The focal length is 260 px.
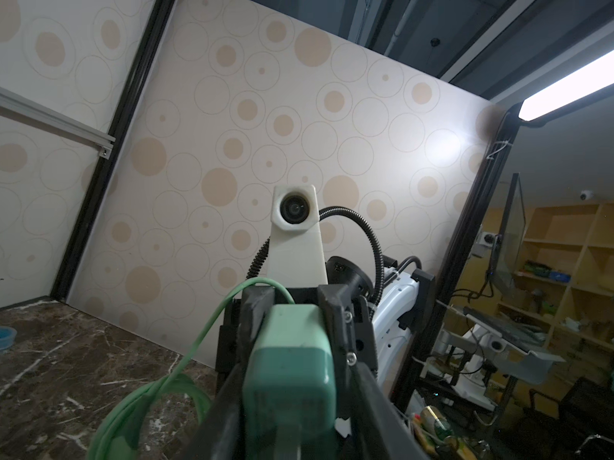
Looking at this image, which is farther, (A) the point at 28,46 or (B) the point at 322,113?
(B) the point at 322,113

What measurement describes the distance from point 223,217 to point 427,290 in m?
0.56

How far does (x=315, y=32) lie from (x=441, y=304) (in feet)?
2.63

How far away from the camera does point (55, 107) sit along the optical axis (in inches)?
21.71

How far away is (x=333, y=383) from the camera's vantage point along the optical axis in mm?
78

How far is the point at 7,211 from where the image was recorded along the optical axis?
21.12 inches

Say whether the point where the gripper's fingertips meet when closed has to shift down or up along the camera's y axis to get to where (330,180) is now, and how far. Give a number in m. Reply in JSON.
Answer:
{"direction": "up", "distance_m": 0.185}

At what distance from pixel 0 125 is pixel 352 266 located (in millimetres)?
702

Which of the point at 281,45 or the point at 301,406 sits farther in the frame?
the point at 281,45

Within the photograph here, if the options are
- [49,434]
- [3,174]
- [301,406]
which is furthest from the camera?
[3,174]

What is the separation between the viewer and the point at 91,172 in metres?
0.70

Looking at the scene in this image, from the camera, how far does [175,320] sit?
74.7 cm

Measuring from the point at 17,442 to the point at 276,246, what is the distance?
50.0 cm

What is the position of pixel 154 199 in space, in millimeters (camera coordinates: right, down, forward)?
(-445, -84, 738)

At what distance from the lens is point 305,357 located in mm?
81

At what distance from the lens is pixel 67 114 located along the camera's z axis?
22.88 inches

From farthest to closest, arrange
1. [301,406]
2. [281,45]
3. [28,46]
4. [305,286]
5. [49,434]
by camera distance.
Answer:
[281,45]
[28,46]
[49,434]
[305,286]
[301,406]

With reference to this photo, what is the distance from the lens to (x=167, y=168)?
2.417 feet

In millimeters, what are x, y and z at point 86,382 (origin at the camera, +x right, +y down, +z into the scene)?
(-425, 274, 481)

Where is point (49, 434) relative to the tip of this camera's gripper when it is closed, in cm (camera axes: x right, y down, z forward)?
(-38.8, 24.0, 28.3)

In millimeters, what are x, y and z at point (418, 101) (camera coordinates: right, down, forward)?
(320, -347, 752)

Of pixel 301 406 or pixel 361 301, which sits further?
pixel 361 301

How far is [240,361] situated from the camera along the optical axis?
0.297 feet

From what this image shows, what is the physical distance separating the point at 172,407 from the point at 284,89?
0.78m

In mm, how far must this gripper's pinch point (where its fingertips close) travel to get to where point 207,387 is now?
632

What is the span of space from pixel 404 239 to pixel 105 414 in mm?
768

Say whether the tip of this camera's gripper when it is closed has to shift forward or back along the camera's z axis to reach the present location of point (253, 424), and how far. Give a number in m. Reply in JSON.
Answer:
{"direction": "back", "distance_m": 0.021}
